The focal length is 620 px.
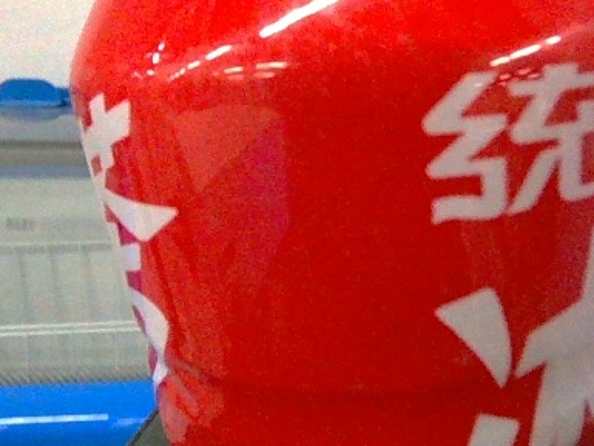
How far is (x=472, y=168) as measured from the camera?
56 millimetres

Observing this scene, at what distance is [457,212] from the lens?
5.8cm

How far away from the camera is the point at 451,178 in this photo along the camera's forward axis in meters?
0.057

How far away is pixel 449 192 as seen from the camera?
0.057 meters
